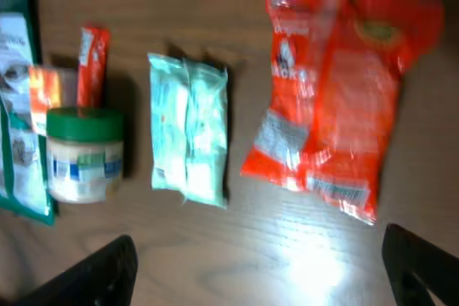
You point straight at the pale green packet at column 188, row 82 after moving two inches to the left and one inch up.
Compared with the fingertips, the red snack bag at column 95, row 36 sits off to the side by six inches to the left.
Distance from the claw tips to the jar at column 86, row 127 is estimated at eight inches.
